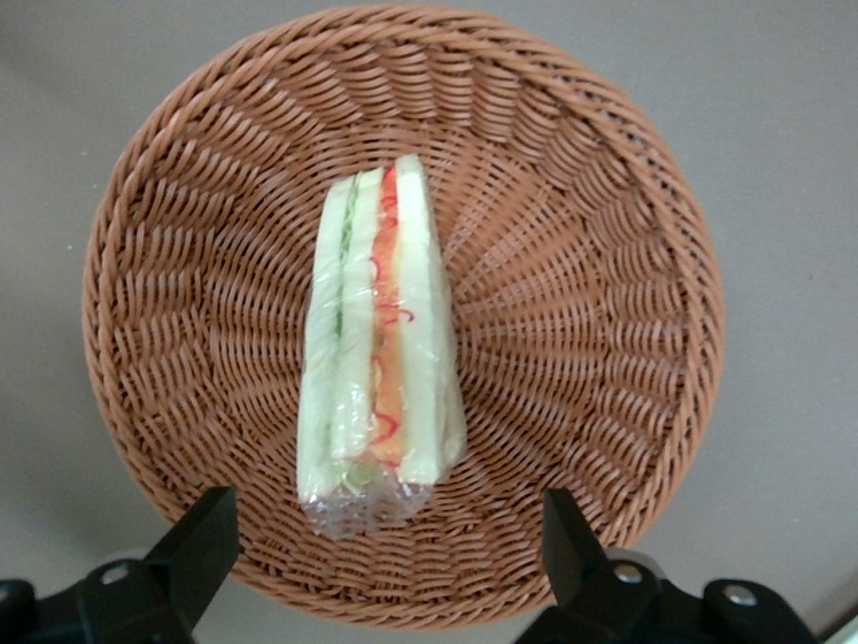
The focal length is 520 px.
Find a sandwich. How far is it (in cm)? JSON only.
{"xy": [377, 364], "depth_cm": 18.2}
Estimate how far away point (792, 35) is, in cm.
25.0
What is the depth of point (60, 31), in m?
0.27
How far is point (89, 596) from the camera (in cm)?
9.8
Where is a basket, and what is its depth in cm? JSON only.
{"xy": [603, 337], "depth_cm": 27.4}
